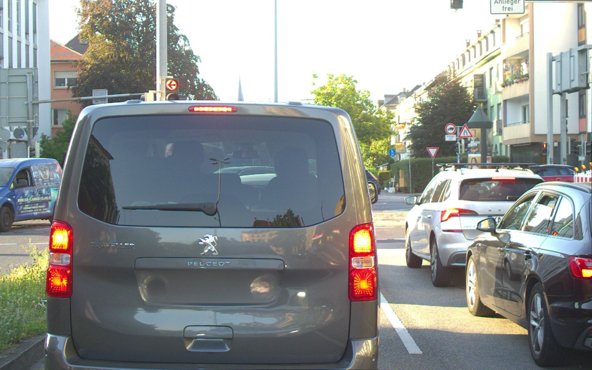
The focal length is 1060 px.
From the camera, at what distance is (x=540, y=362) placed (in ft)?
26.3

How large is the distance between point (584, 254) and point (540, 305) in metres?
0.84

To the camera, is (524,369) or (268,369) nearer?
(268,369)

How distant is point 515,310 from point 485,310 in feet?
0.99

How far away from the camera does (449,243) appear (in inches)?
526

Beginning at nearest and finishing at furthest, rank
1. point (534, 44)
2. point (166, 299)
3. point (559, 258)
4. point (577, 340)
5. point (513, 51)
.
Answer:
1. point (166, 299)
2. point (577, 340)
3. point (559, 258)
4. point (534, 44)
5. point (513, 51)

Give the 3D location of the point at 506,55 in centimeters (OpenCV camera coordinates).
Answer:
(1606, -940, 7981)

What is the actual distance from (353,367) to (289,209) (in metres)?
0.89

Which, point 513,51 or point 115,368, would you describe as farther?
point 513,51

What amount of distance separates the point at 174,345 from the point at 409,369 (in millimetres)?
3123

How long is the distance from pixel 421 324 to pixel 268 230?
545 cm

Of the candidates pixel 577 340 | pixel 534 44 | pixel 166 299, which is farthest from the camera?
pixel 534 44

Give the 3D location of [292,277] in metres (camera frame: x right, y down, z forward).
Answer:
(-0.01, 0.50, 5.49)

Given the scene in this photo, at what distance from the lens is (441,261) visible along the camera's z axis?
14.0m

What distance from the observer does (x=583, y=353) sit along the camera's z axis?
751cm

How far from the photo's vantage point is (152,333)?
5489mm

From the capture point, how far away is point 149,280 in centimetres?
553

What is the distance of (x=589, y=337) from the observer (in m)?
7.23

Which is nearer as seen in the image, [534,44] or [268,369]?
[268,369]

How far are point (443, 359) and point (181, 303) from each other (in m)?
3.74

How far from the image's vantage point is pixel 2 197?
25811mm

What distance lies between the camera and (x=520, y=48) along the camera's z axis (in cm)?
7110

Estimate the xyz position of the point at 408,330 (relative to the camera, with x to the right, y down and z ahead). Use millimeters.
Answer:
(1100, 1427, 10184)
